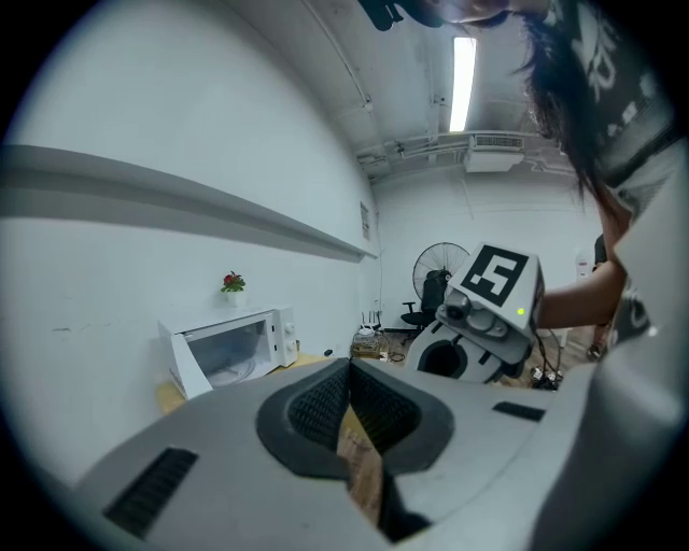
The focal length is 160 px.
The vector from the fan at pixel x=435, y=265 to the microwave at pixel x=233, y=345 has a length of 214 cm.
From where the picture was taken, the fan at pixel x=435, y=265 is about 190 cm away.
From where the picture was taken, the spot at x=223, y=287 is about 65 cm away.
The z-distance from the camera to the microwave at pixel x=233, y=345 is 64 cm.
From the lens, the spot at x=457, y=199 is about 254 cm away.
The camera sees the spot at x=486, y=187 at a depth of 229 cm.
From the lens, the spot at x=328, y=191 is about 143 cm away.
